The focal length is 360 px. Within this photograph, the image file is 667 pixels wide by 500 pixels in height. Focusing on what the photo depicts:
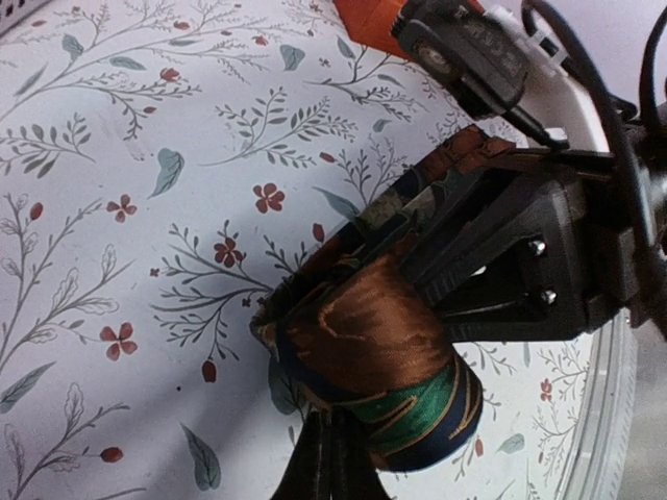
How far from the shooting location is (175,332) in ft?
0.402

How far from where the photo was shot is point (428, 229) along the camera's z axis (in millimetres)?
144

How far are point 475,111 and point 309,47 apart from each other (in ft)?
0.531

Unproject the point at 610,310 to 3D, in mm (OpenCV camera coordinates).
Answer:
(109, 26, 107)

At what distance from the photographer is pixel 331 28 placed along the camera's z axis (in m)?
0.266

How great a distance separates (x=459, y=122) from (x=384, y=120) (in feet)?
0.326

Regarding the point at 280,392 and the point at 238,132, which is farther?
the point at 238,132

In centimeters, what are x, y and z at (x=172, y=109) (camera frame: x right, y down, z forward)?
(-8.1, -6.9, 16.1)

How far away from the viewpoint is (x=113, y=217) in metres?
0.127

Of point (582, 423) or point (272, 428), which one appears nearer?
point (272, 428)

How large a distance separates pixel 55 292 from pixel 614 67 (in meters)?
0.744

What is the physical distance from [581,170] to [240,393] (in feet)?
0.497

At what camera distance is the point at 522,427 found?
0.184m

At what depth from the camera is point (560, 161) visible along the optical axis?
120 millimetres

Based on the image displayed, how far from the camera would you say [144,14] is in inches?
7.02

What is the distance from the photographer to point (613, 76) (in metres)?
0.432

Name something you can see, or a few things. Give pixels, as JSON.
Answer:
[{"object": "rolled tie", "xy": [370, 349]}]
